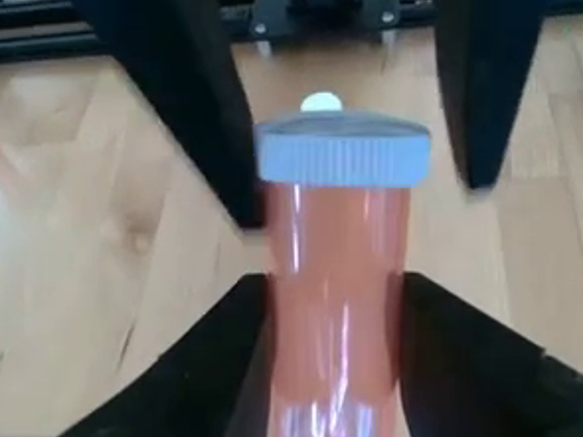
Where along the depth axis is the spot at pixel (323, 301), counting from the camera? 0.099 m
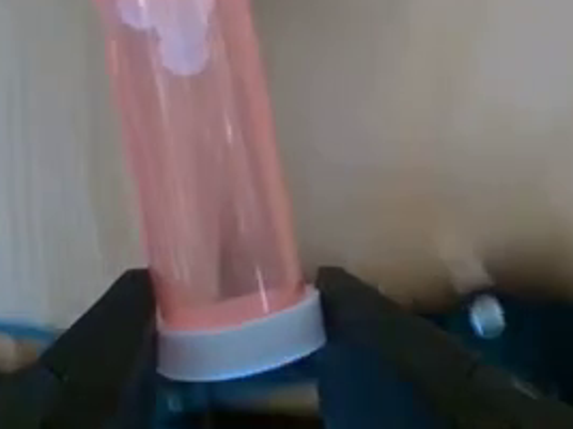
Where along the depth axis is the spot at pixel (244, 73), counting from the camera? 0.104 m
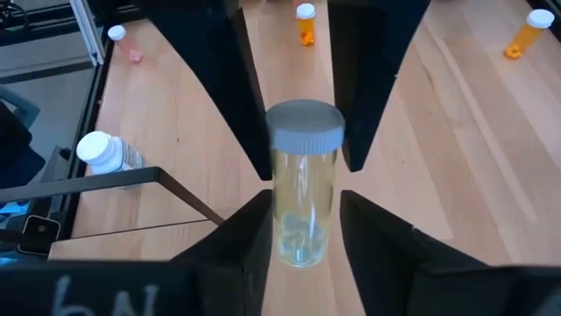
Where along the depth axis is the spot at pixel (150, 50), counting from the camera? 0.521 m
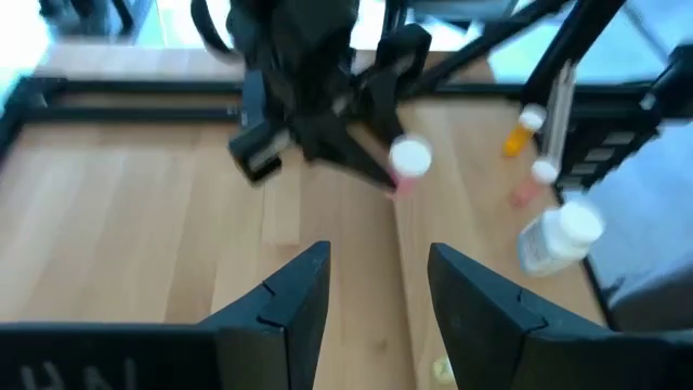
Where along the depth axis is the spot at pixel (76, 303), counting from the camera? 0.367 m
